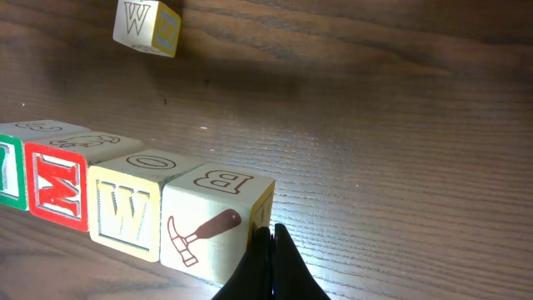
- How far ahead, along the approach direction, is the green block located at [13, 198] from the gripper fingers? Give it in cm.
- 2.2cm
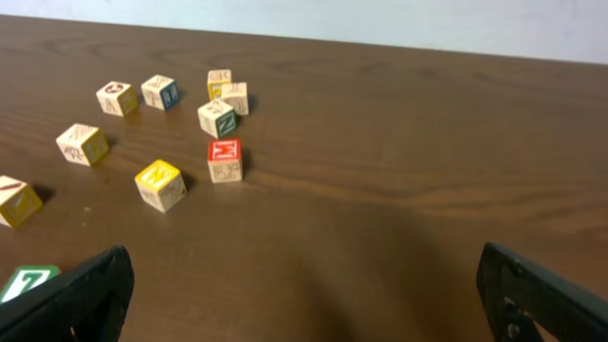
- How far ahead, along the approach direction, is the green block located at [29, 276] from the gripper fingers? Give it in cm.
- 10.7cm
